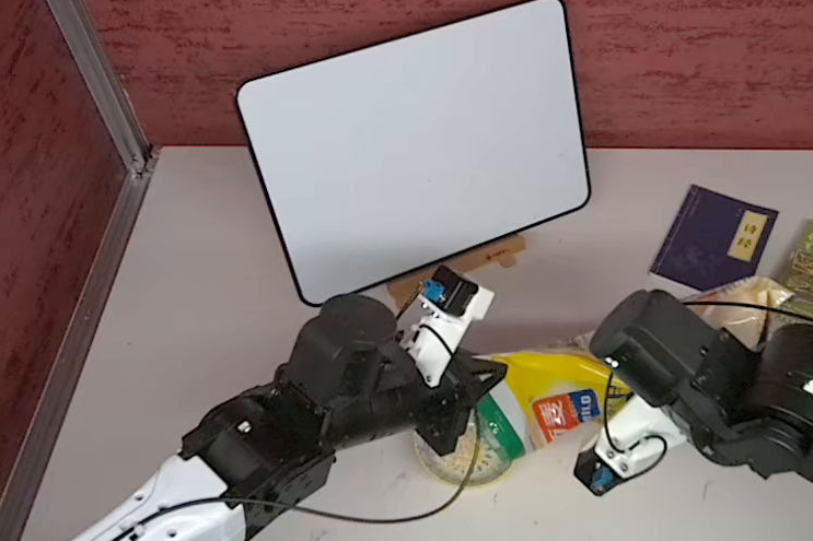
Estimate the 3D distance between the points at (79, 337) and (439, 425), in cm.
65.7
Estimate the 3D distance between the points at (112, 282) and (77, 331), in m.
0.081
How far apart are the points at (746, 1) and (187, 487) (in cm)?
90.7
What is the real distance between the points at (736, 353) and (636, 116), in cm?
75.1
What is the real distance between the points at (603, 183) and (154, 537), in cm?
84.8
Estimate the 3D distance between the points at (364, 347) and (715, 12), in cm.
75.2
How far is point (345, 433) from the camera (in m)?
0.598
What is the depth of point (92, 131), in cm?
116.2
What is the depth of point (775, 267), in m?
1.095
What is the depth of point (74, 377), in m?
0.992
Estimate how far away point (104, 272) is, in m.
1.134
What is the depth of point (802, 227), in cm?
112.9
